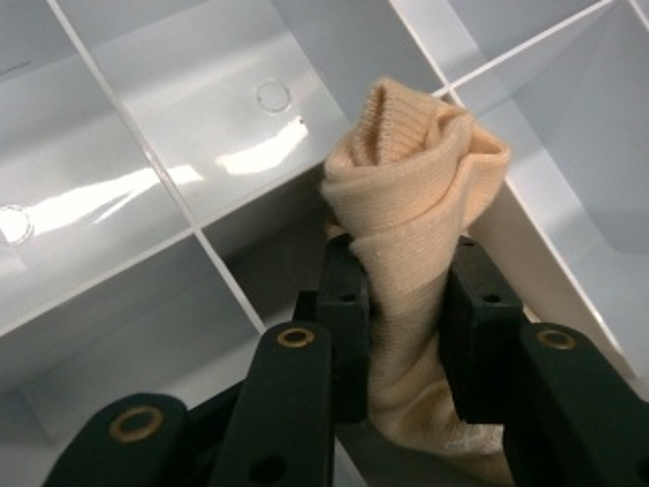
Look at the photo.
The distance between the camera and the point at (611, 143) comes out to 13.4 cm.
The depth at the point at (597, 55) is 12.3 cm.
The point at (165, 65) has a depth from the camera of 14.3 cm.
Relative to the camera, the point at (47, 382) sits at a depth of 12.3 cm.
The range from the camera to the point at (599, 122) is 13.4 cm.
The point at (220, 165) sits 14.0 cm from the camera.
